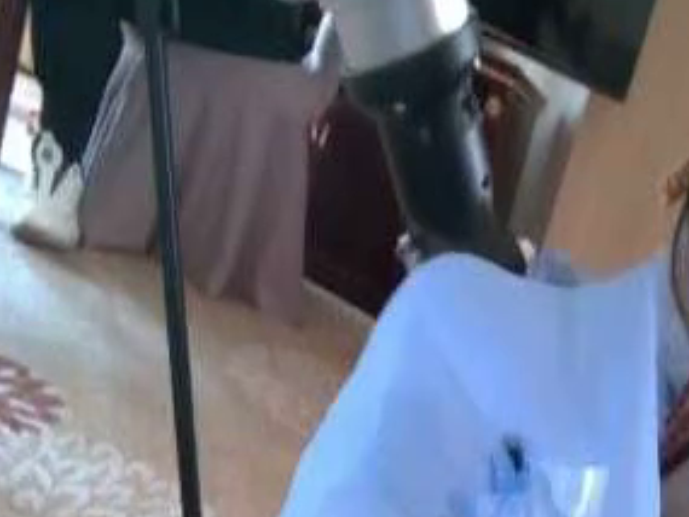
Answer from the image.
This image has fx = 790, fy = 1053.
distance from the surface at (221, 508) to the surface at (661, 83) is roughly 2.1 meters
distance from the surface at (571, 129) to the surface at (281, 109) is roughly 1.0 meters
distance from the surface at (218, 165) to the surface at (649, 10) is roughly 1.3 meters
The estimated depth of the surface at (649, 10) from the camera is 2.3 meters.
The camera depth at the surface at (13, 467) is 1.0 meters.
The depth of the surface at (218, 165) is 2.0 meters.
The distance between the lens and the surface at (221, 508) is 1.1 meters.
